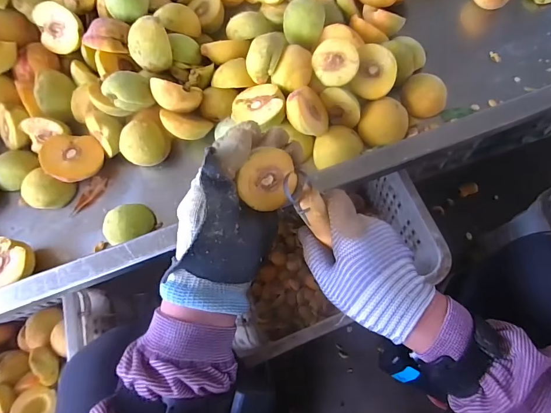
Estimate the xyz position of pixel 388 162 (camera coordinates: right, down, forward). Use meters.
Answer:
(0.126, -0.049, 0.373)

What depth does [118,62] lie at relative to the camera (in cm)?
49.9

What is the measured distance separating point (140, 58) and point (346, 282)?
37.6 cm

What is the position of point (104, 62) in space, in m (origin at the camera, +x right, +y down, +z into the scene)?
(-0.219, -0.190, 0.489)

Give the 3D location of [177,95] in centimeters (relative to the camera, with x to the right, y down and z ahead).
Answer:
(-11.5, -13.7, 44.4)

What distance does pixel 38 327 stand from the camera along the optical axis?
644mm

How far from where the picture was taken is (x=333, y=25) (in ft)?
1.432

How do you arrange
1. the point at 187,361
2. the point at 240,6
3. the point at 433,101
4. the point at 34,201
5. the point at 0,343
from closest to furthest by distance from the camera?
the point at 187,361
the point at 433,101
the point at 34,201
the point at 240,6
the point at 0,343

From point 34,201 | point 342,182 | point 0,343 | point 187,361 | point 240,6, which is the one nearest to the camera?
point 187,361

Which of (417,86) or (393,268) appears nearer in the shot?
(393,268)

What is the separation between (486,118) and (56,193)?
1.746ft

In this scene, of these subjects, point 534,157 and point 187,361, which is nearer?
point 187,361

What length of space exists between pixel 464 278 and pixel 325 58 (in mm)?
602

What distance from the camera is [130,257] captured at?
39.6cm

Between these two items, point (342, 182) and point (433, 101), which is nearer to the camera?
point (342, 182)

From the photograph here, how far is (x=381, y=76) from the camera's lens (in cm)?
41.1

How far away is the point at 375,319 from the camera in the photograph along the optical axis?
275 mm

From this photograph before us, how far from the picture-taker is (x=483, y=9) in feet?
1.565

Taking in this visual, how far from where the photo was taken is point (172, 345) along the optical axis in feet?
0.926

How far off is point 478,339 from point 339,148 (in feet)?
0.816

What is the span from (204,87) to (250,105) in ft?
0.309

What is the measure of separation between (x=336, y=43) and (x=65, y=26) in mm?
360

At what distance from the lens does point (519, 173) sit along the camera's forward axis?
0.812m
